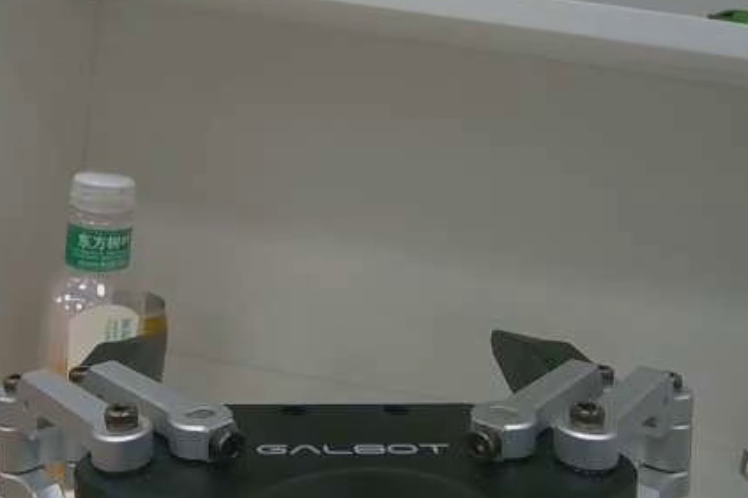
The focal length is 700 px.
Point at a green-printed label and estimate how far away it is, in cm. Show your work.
Location: (92, 249)
Edges: (65, 247), (129, 251)
Apparent size = sqrt((129 - 65)**2 + (251 - 247)**2) = 64 px
Real size ~ 3.9 cm
Depth = focal length * real size / apparent size = 700 * 3.9 / 64 = 42.7 cm
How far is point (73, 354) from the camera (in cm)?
42.8
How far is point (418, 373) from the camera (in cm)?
65.9
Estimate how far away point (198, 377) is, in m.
0.637
